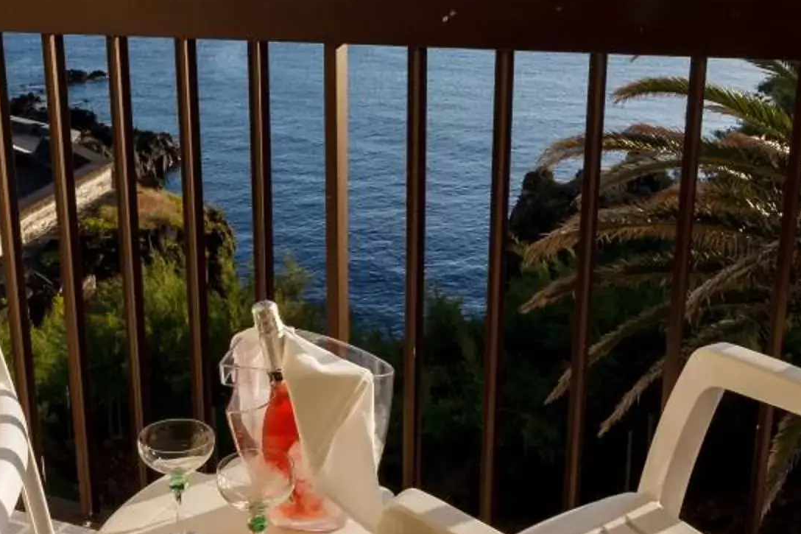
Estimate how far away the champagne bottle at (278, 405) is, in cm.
152.1
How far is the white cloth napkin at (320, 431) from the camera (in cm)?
153.1
